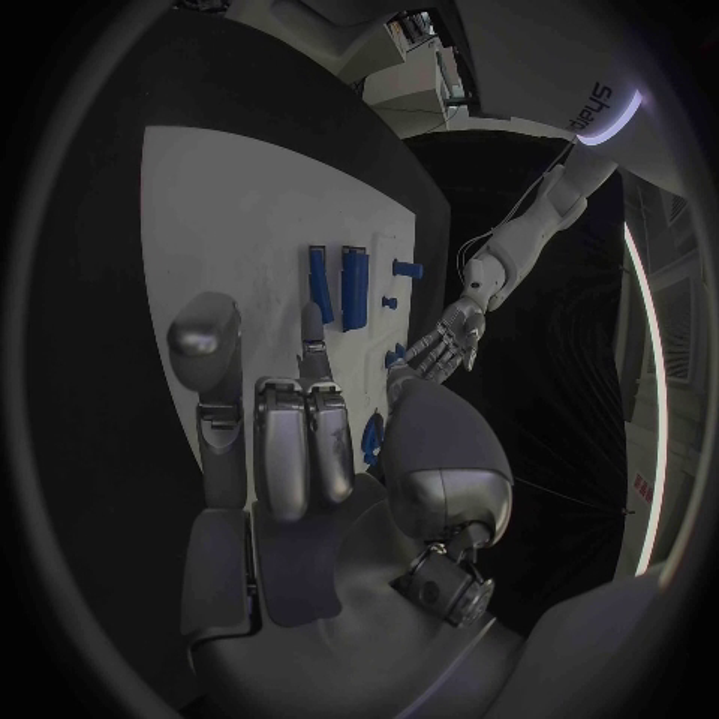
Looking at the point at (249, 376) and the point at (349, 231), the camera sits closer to the point at (249, 376).
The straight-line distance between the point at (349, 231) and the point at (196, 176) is 14.9 centimetres.
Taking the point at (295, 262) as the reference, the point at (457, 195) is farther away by 87.3 centimetres.
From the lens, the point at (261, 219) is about 12.0 centimetres away.
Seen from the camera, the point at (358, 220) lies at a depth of 20.6 centimetres.
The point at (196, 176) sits 7.8 centimetres from the camera.
